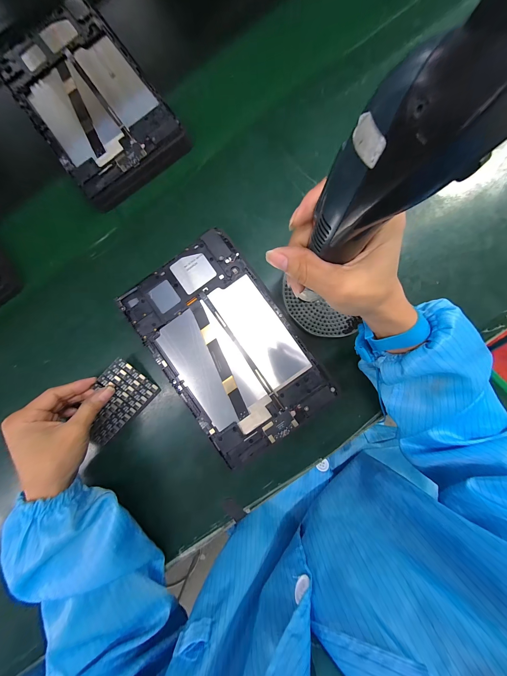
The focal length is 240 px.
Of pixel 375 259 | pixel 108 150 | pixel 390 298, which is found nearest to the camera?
pixel 375 259

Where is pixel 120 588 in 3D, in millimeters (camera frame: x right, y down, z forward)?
(-138, 259, 244)

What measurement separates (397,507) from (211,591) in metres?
0.21

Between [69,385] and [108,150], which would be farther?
[108,150]

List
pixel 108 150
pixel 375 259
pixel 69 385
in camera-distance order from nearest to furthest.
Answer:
pixel 375 259 < pixel 69 385 < pixel 108 150

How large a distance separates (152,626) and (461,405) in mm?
385

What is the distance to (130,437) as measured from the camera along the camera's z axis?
0.30 meters

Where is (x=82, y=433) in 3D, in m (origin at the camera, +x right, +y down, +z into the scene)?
(-0.179, 0.100, 0.247)

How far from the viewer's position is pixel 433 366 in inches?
7.40

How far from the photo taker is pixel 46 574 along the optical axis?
0.704 feet

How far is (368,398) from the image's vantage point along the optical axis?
28.6 cm

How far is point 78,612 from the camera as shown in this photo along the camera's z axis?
0.22 metres

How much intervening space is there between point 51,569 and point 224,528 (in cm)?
16.9

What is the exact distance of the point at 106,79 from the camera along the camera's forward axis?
0.988ft

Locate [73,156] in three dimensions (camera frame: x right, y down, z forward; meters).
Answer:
(-0.227, -0.228, 0.297)

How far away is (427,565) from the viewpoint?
196 millimetres

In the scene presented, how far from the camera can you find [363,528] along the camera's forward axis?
24.4cm

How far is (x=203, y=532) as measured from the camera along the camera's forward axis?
0.959 ft

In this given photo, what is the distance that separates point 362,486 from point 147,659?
11.20 inches

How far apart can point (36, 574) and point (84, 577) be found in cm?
4.1

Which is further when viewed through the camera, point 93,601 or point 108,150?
point 108,150

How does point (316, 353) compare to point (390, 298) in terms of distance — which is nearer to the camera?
point (390, 298)

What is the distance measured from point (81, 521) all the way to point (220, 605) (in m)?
0.16
